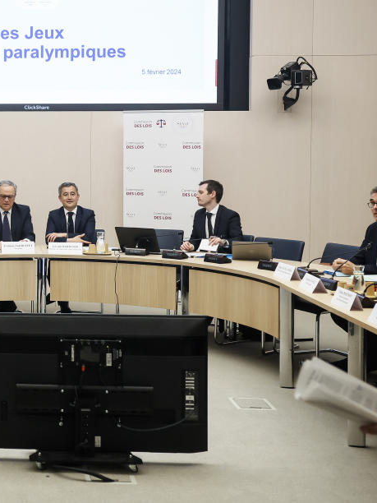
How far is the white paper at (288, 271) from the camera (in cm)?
446.9
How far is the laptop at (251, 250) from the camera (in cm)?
536.3
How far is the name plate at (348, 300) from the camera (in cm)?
346.5
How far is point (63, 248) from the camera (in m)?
6.082
